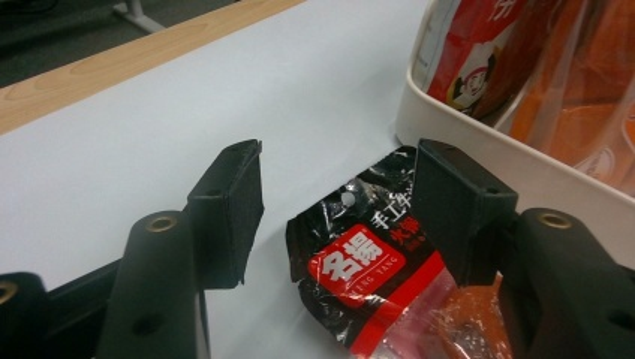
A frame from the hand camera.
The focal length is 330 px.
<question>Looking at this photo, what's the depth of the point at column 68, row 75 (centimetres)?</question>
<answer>25.7</answer>
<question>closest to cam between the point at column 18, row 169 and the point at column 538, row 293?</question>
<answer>point at column 538, row 293</answer>
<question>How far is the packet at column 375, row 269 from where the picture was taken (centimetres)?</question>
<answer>15.2</answer>
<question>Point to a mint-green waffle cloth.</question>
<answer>not in frame</answer>
